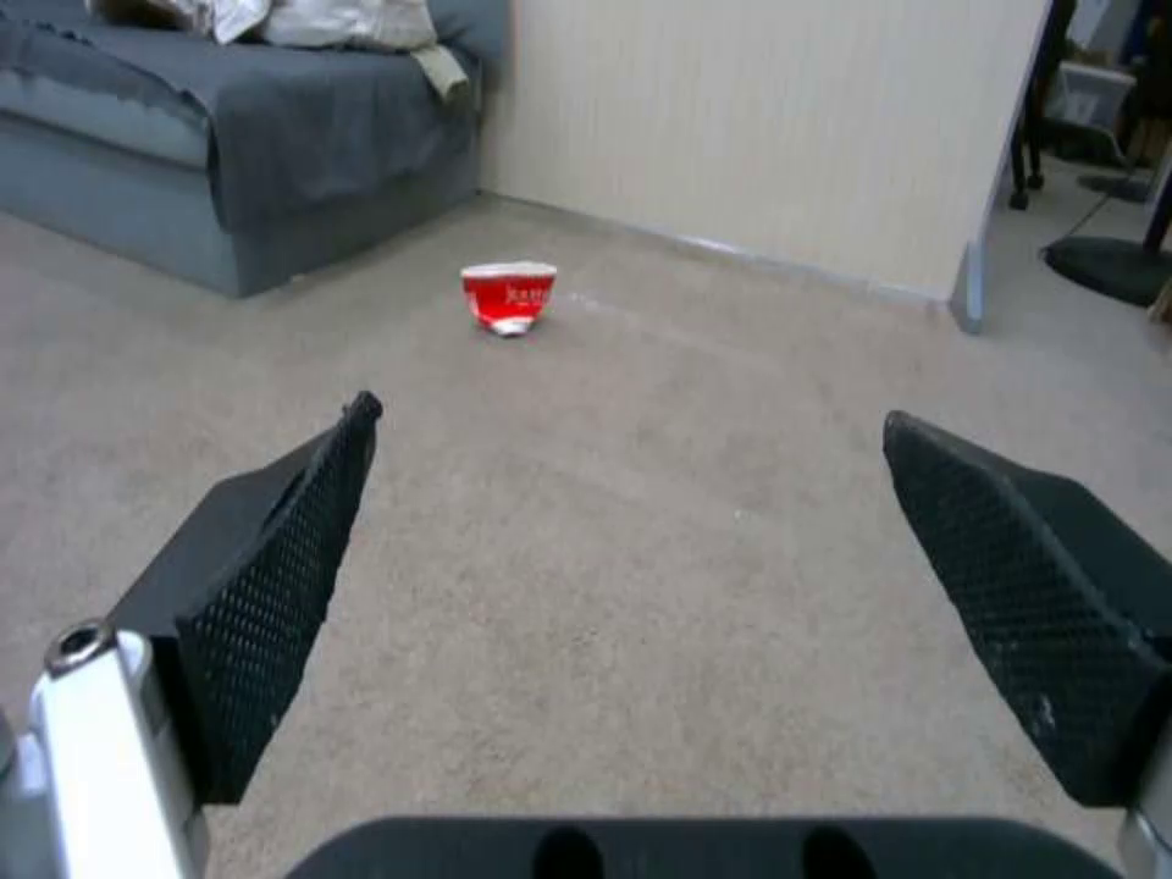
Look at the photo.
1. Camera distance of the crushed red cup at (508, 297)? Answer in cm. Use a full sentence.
The crushed red cup at (508, 297) appears at a camera distance of 99.0 cm.
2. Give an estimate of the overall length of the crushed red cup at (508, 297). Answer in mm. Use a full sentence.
The estimate for the length of the crushed red cup at (508, 297) is 141 mm.
